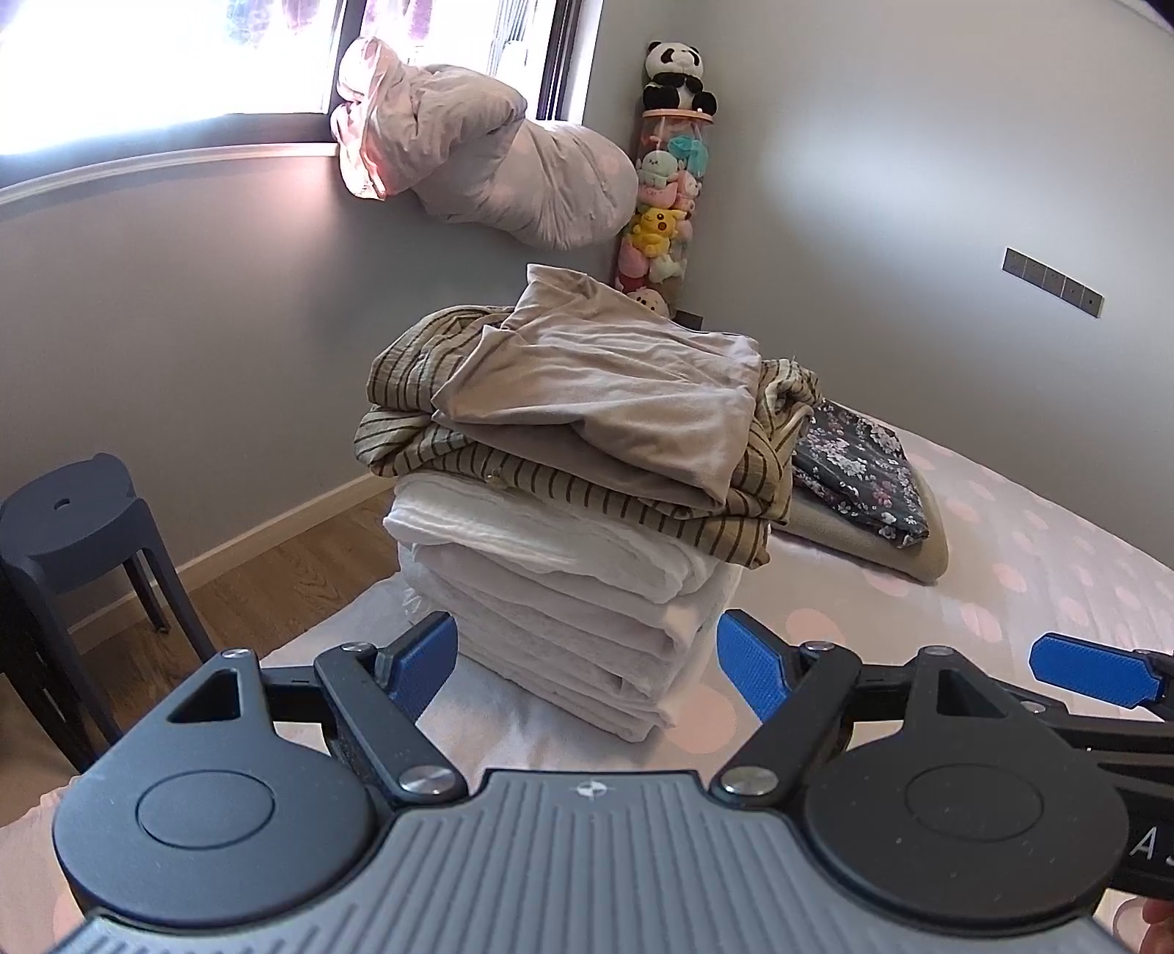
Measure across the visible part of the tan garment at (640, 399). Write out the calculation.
True size ~ 17.9 cm
Endpoints: (480, 338), (746, 440)
Size in the image = sqrt((746 - 480)**2 + (440 - 338)**2) = 285 px
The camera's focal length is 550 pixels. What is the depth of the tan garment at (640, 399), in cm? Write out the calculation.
Distance from the camera = focal length * true size / size in the image = 550 * 17.9 / 285 = 34.5 cm
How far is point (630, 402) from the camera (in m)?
0.316
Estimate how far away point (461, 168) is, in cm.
101.0
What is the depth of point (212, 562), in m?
1.062
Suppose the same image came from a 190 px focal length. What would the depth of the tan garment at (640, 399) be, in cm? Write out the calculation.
Distance from the camera = focal length * true size / size in the image = 190 * 17.9 / 285 = 11.9 cm
